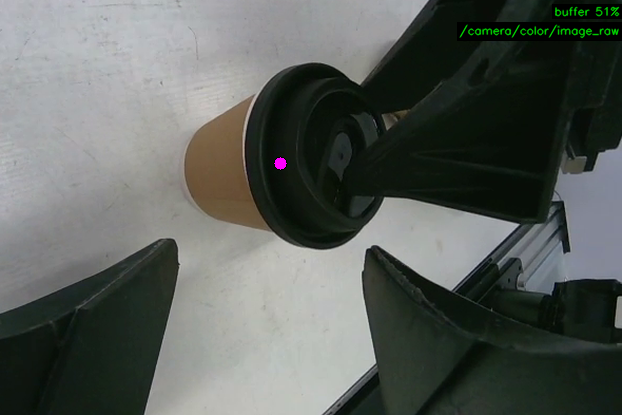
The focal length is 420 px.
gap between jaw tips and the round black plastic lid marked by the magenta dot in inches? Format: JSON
{"value_in": 1.7}
